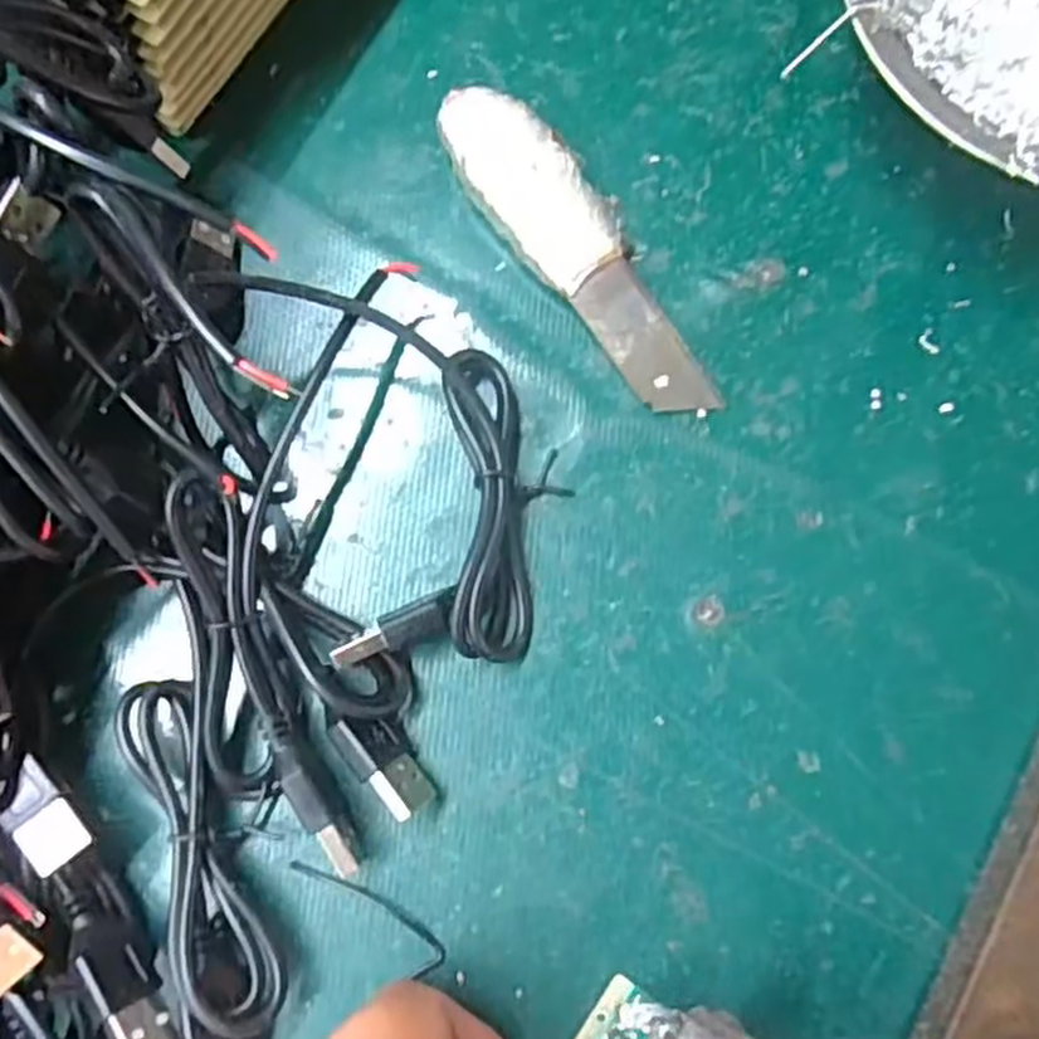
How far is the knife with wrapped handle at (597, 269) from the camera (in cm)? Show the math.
Endpoints: (457, 88), (700, 413)
True size ≈ 10.5 cm
Apparent size = √((700 − 457)² + (413 − 88)²) = 406 px
Focal length ≈ 900 px
Depth = focal length × true size ÷ apparent size = 900 × 10.5 ÷ 406 = 23.3 cm
